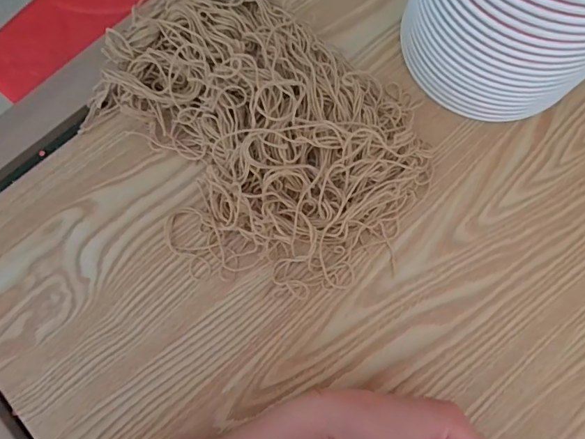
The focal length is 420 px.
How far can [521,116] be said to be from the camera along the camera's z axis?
365mm

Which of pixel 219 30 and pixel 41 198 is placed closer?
pixel 219 30

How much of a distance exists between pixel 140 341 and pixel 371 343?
18.6 cm

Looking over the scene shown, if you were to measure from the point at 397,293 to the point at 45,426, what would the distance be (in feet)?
0.970

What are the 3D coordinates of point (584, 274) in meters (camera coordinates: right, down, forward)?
(0.240, 0.046, 0.338)

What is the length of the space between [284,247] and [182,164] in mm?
114

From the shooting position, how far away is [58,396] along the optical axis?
338 mm

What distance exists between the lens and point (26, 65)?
0.611 meters

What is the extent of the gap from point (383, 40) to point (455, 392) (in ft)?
1.020

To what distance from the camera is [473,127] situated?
14.57 inches

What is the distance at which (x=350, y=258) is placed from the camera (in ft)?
1.141

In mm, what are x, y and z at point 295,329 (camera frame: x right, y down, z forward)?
(3, 89, 339)

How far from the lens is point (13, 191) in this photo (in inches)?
14.69

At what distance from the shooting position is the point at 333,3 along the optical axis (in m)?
0.397

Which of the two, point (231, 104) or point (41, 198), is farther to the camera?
point (41, 198)

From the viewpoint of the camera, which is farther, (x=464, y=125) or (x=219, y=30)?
(x=464, y=125)

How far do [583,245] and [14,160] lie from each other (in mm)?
492

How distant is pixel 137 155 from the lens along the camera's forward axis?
1.228 ft

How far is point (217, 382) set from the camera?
0.333 metres

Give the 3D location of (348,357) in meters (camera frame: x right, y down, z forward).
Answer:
(0.045, 0.110, 0.334)

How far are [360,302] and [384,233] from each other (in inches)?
2.38
